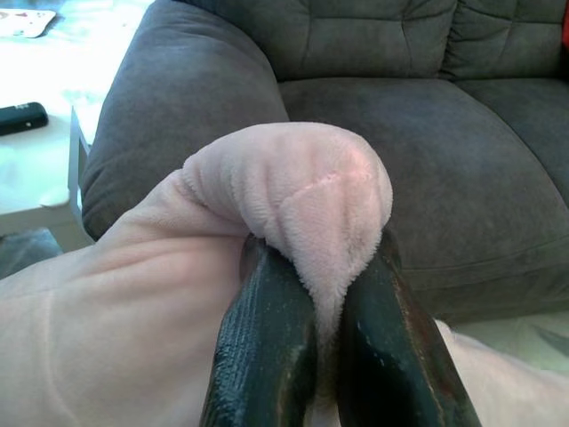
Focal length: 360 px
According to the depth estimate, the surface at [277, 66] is 0.810 m from the camera.
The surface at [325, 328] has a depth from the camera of 0.060 m.
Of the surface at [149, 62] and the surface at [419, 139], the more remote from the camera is the surface at [419, 139].
